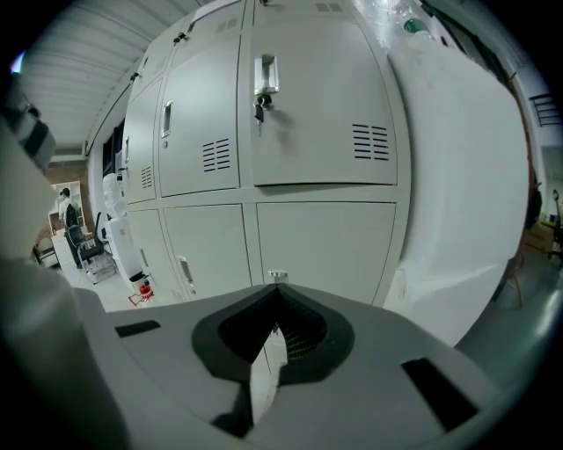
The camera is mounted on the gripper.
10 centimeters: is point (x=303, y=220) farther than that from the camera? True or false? true
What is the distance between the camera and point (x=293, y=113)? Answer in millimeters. 186 millimeters
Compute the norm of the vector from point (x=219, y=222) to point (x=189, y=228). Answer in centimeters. 10.2 centimeters
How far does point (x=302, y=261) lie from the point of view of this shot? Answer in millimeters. 265 millimeters
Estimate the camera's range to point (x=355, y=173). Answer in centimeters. 19.9 centimeters
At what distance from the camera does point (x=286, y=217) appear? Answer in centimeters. 24.8 centimeters
